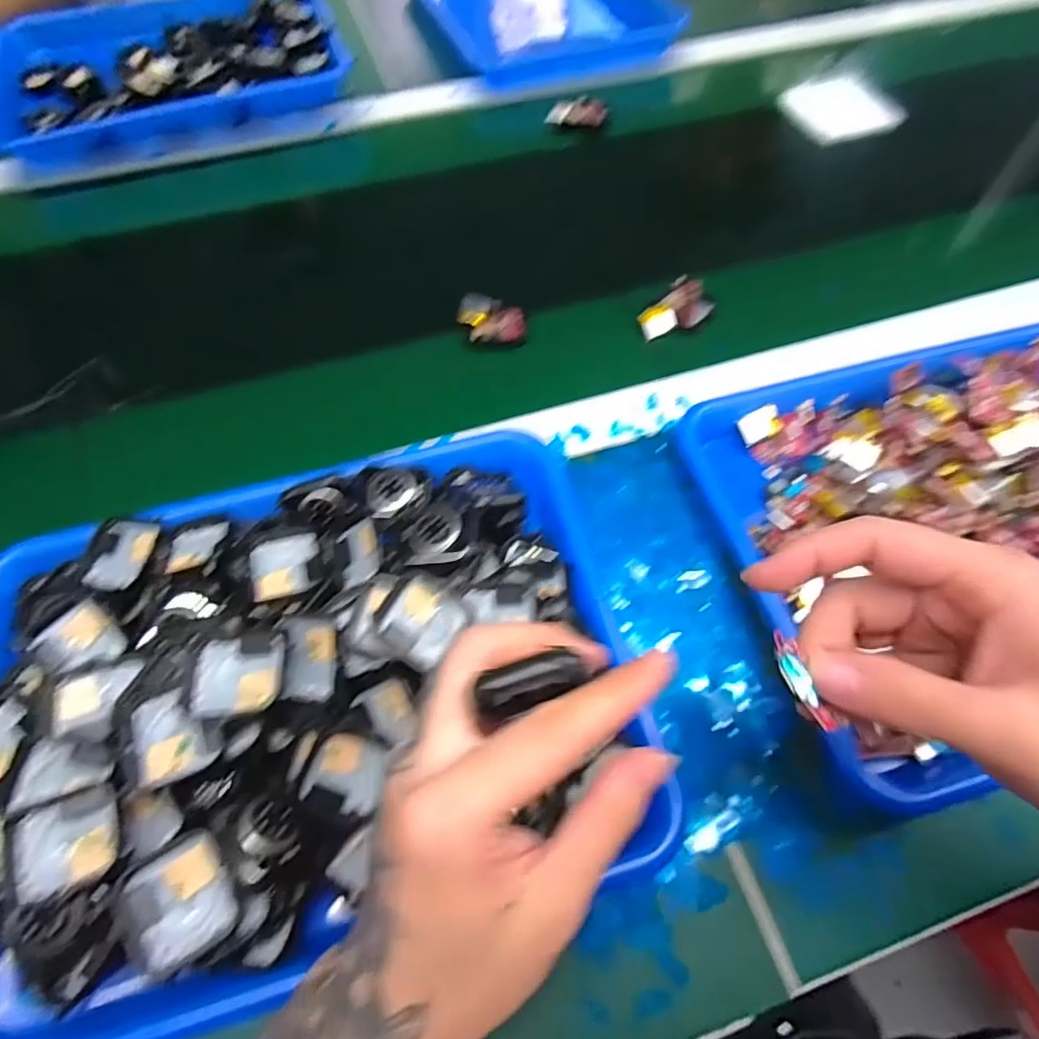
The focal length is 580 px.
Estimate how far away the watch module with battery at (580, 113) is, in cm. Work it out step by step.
Opposite edges: (547, 113), (608, 115)
Actual size ≈ 6.0 cm
Size in the image = √((608 − 547)² + (115 − 113)²) = 61 px
Depth = focal length × actual size / size in the image = 580 × 6.0 / 61 = 57.0 cm
